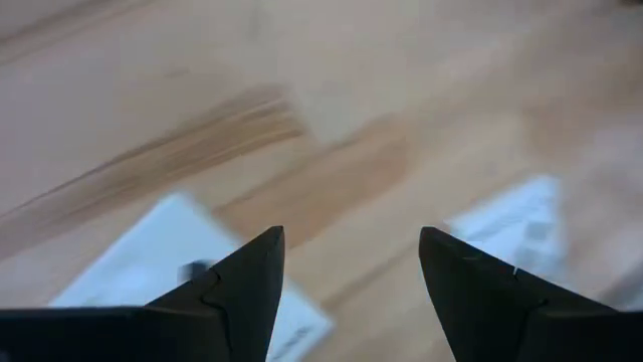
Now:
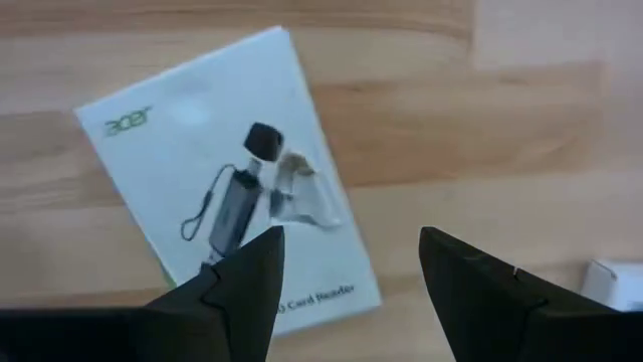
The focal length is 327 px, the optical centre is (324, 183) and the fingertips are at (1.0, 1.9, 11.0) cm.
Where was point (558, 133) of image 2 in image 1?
[388, 164]
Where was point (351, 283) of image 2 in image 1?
[302, 325]
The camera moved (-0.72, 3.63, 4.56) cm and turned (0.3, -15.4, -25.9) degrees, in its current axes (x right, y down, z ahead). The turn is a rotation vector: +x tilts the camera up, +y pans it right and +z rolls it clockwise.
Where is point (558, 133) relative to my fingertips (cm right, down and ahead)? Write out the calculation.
In image 1: (388, 164)
Lens distortion: small
Without the rotation = (388, 164) rotated by (-0.3, 15.4, 25.9) degrees = (485, 218)
Parallax in y = 218 − 133 = 85 px
Pixels from centre = 218 − 183 = 35 px
Depth = (focal length × move down − pixels from centre × move ahead) ÷ parallax = (327 × 3.63 − 35 × 4.56) ÷ 85 = (1187.01 − 159.6) ÷ 85 = 1027.41 ÷ 85 = 12.1 cm
Right of the camera = (x − centre x) × depth ÷ focal length = (558 − 324) × 12.1 ÷ 327 = 8.7 cm
Down from the camera = (y − centre y) × depth ÷ focal length = (133 − 183) × 12.1 ÷ 327 = -1.9 cm
Offset = (right, down, depth) − fingertips = (8.7, -1.9, 12.1) − (1.0, 1.9, 11.0) = (7.7, -3.8, 1.1) cm
Between the fingers? no
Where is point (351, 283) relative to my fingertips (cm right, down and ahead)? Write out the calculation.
In image 1: (302, 325)
Lens distortion: small
Without the rotation = (302, 325) rotated by (-0.3, 15.4, 25.9) degrees = (327, 322)
Parallax in y = 322 − 283 = 39 px
Pixels from centre = 322 − 183 = 139 px
Depth = (focal length × move down − pixels from centre × move ahead) ÷ parallax = (327 × 3.63 − 139 × 4.56) ÷ 39 = (1187.01 − 633.84) ÷ 39 = 553.17 ÷ 39 = 14.2 cm
Right of the camera = (x − centre x) × depth ÷ focal length = (351 − 324) × 14.2 ÷ 327 = 1.2 cm
Down from the camera = (y − centre y) × depth ÷ focal length = (283 − 183) × 14.2 ÷ 327 = 4.3 cm
Offset = (right, down, depth) − fingertips = (1.2, 4.3, 14.2) − (1.0, 1.9, 11.0) = (0.2, 2.4, 3.2) cm
Between the fingers? no
